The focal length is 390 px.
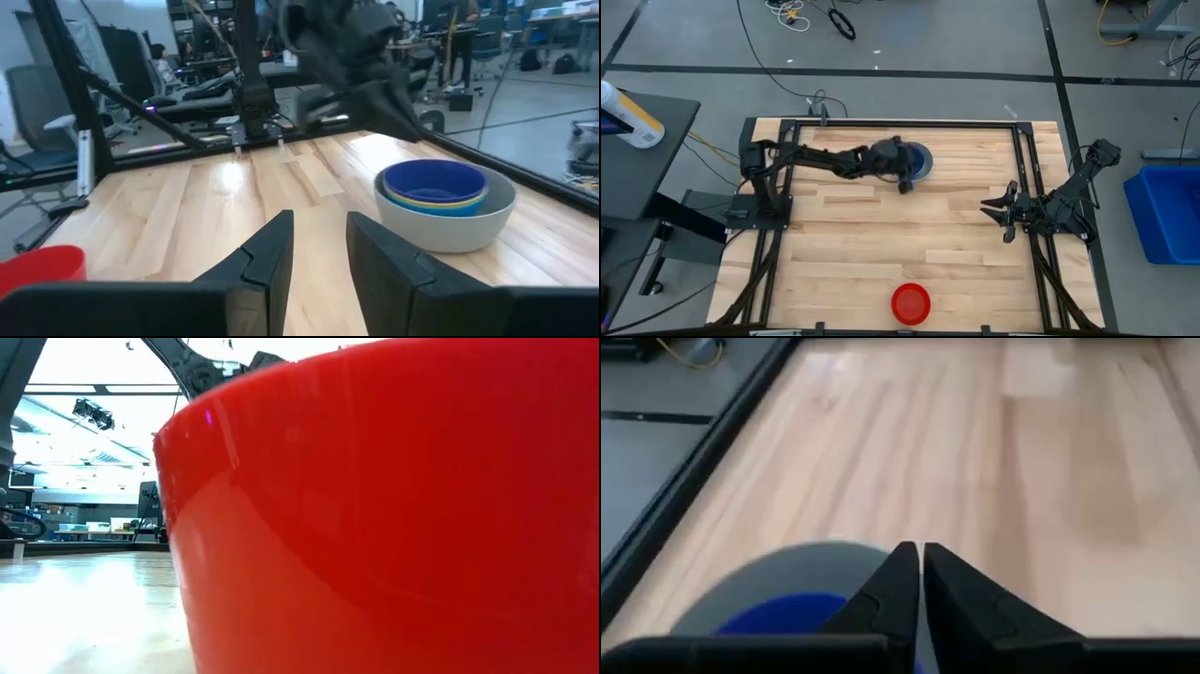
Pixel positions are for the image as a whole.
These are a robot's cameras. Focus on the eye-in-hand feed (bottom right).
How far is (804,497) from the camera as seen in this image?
12.22 inches

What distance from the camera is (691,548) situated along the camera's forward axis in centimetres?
29.2

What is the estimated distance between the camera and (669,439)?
1846 mm

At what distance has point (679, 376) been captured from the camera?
7.328ft

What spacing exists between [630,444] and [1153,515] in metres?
2.218

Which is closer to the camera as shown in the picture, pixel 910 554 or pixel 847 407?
pixel 910 554

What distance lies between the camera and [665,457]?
69.39 inches

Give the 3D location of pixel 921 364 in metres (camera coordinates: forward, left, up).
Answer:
(0.412, -0.023, 0.151)

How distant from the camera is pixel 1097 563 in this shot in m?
0.246

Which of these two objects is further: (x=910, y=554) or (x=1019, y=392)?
(x=1019, y=392)

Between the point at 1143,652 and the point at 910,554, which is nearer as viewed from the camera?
the point at 1143,652

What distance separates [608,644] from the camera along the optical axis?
0.816 ft

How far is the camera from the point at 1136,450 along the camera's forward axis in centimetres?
29.9

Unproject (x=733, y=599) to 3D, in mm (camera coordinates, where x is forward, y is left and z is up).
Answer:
(201, 87, -49)

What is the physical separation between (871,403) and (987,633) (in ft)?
1.119

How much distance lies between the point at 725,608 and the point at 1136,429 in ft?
1.053

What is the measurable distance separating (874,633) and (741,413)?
1.239 ft
